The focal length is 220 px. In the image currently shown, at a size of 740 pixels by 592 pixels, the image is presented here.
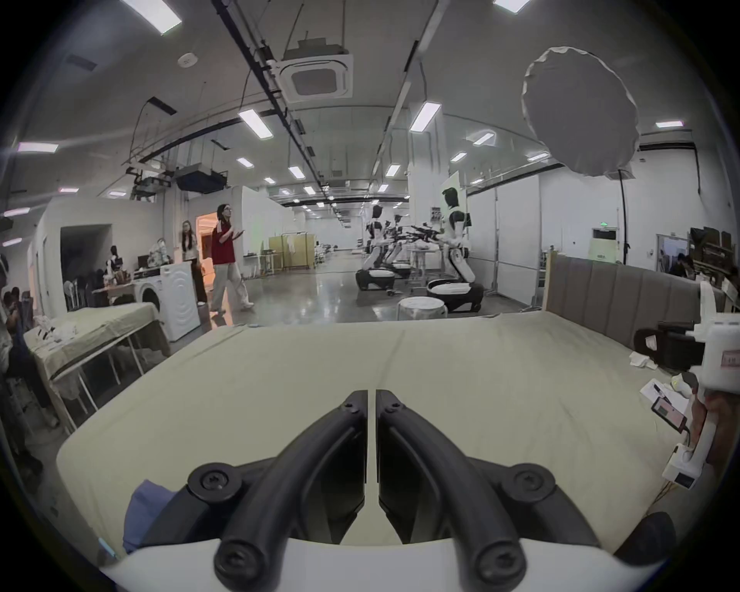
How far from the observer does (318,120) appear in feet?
17.448

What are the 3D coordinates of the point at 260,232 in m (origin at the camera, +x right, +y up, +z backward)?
(-3.905, 2.287, -6.942)

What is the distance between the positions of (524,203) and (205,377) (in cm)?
353.6

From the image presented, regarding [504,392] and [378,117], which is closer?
[504,392]

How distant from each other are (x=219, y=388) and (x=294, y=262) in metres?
7.382

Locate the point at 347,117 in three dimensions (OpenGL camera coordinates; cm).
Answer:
(-72.0, 554.2, -526.7)

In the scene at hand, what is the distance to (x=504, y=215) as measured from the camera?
9.240ft

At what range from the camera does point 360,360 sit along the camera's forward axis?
72.6 centimetres

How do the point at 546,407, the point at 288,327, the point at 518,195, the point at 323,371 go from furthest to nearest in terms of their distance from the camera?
the point at 518,195
the point at 288,327
the point at 323,371
the point at 546,407

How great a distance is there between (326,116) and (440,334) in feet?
23.986

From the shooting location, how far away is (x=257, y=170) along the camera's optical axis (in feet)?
23.284

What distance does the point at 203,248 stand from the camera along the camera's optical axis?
6.059 meters

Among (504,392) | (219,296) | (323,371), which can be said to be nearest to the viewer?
(504,392)

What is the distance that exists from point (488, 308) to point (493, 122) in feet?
22.478

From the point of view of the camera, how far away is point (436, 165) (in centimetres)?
534.0

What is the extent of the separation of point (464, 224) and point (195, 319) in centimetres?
354.3

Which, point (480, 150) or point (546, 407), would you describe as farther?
point (480, 150)

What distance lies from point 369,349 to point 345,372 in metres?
0.173

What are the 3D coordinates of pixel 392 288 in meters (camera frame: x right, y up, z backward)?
(0.402, 0.154, -3.953)

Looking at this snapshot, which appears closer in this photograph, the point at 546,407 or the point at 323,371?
the point at 546,407

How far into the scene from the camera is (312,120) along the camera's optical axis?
5349 mm

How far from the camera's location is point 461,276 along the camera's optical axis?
2.665 metres

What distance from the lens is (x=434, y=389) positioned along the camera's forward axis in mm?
548
